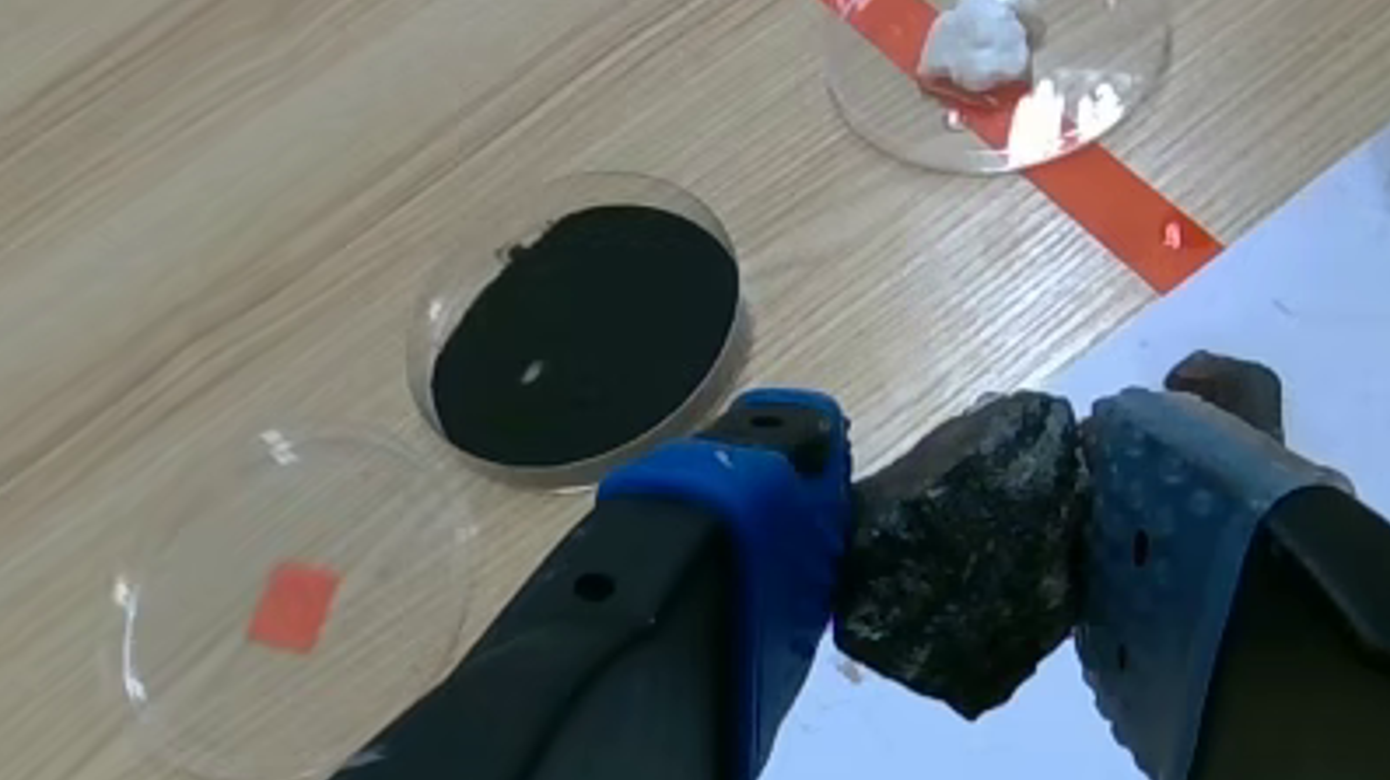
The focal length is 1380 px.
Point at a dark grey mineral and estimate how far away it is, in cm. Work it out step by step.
Position in the image: (961, 589)
Edges: (853, 533), (1074, 564)
Apparent size = √((1074 - 853)² + (564 - 533)²) = 223 px
True size ≈ 2.1 cm
Depth = focal length × true size / apparent size = 1380 × 2.1 / 223 = 13.0 cm
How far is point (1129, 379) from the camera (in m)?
0.309
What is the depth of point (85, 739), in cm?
32.0
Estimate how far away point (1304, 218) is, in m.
0.319
